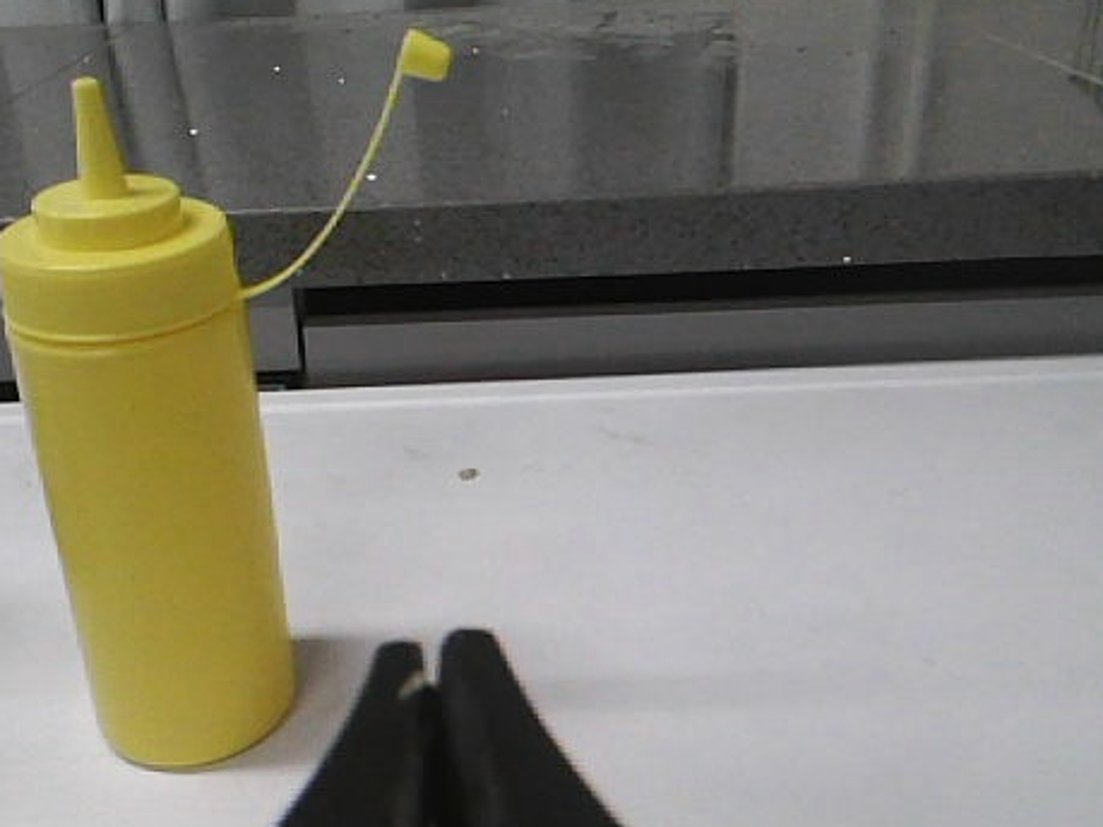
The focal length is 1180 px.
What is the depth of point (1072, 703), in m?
0.37
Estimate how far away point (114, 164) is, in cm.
30.5
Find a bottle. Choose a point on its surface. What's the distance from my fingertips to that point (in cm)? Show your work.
Where the fingertips would meet: pixel (465, 727), depth ≈ 11.7 cm
Bottle: pixel (118, 280), depth ≈ 29.3 cm
Ahead = object depth - fingertip depth = 29.3 - 11.7 = 17.6 cm
Right of the fingertips ≈ -8.1 cm
Down from the fingertips ≈ -6.2 cm
Total distance = sqrt(ahead^2 + right^2 + down^2) = sqrt(17.6^2 + (-8.1)^2 + (-6.2)^2) = 20.3 cm
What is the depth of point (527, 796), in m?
0.08
